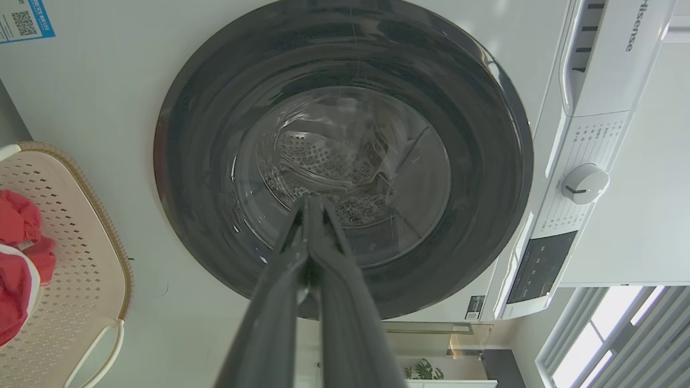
the white knob aperture needed (centimetres): 5
the white knob depth value (centimetres): 42
